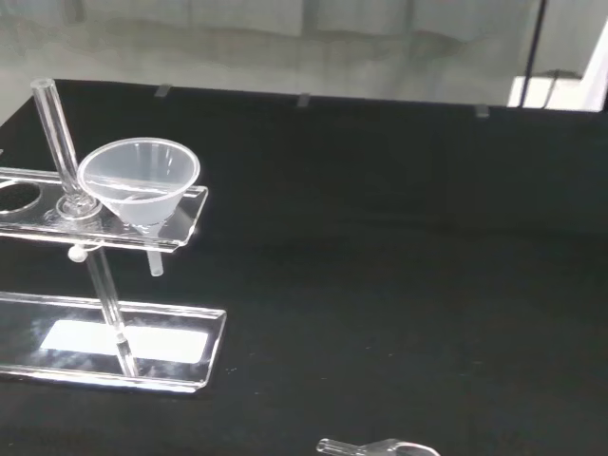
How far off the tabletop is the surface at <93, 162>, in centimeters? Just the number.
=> 21.4
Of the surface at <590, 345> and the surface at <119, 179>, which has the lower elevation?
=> surface at <590, 345>
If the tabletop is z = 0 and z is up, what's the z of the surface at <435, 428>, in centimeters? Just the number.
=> 0.0
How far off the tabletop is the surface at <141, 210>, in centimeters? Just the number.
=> 20.4
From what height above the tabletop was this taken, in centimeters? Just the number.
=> 46.8
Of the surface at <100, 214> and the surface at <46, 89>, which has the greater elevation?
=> surface at <46, 89>
